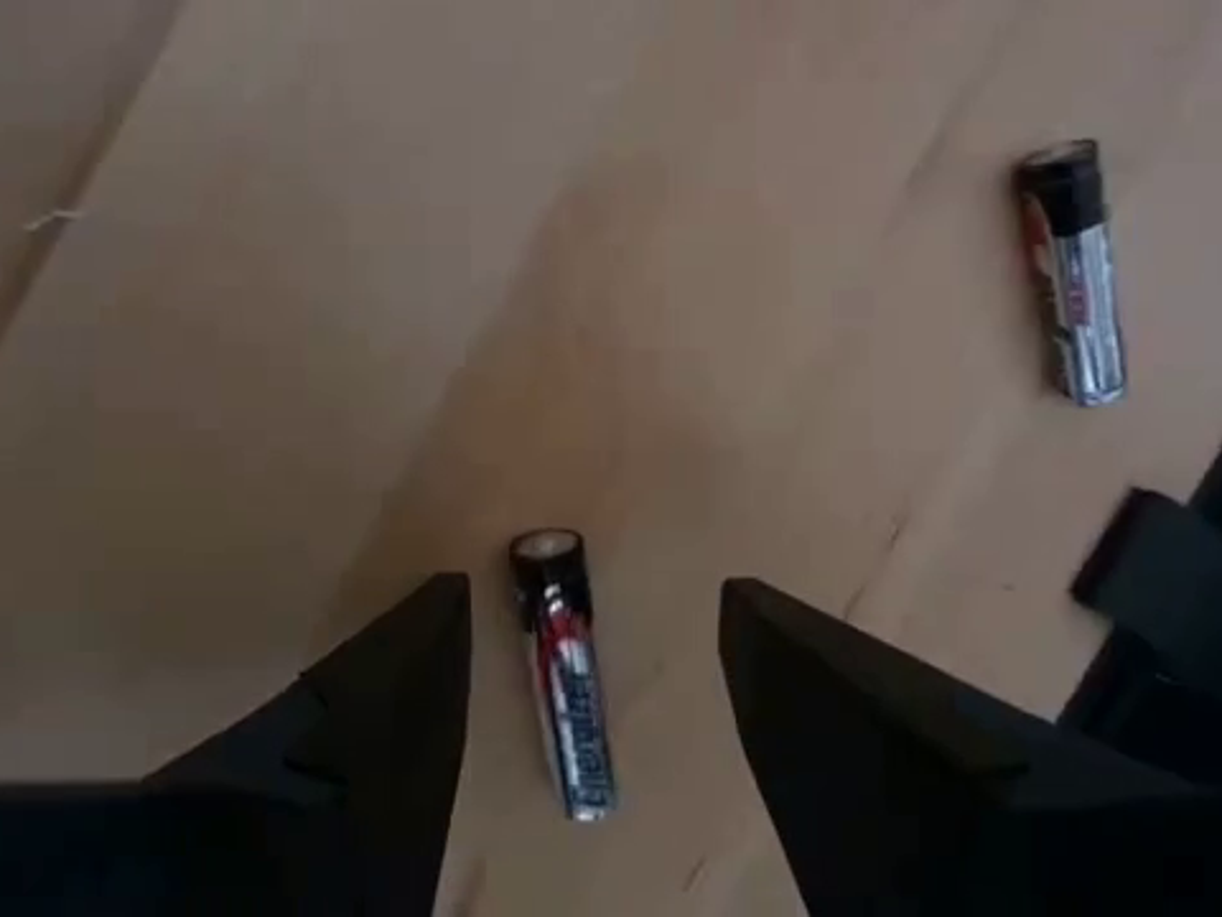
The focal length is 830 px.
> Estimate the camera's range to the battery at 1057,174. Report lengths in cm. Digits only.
12.4
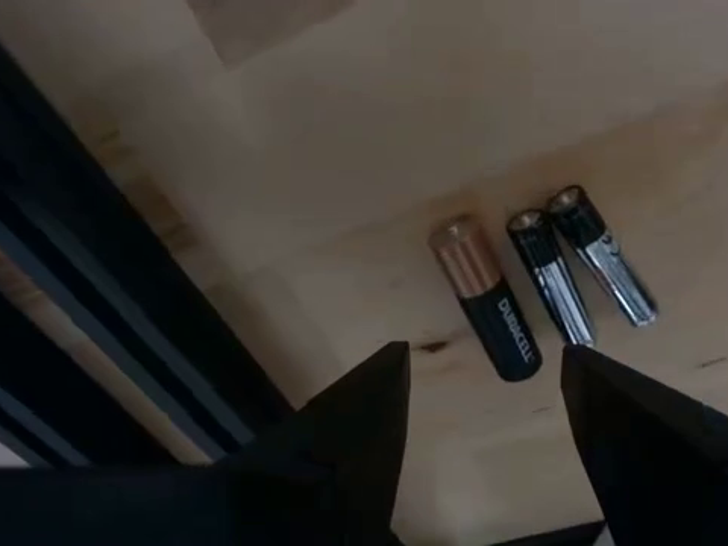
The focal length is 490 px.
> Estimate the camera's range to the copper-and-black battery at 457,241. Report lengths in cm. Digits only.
12.4
